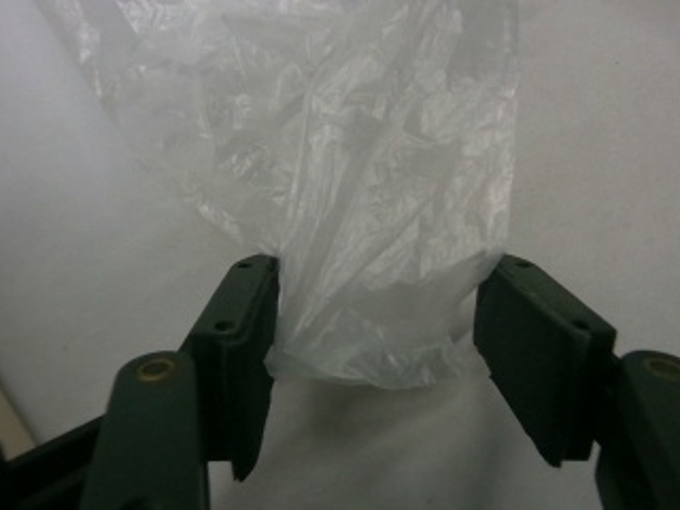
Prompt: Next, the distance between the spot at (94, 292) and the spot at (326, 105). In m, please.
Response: 0.079 m

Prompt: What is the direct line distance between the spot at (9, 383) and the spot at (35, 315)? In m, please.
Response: 0.018 m

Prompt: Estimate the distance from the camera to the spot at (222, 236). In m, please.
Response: 0.108 m

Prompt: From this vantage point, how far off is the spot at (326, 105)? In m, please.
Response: 0.113 m

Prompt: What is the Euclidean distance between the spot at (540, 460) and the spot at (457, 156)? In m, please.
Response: 0.073 m

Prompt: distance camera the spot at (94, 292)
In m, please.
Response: 0.124 m

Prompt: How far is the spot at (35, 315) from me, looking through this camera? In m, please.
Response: 0.124 m

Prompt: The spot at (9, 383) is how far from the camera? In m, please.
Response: 0.120 m

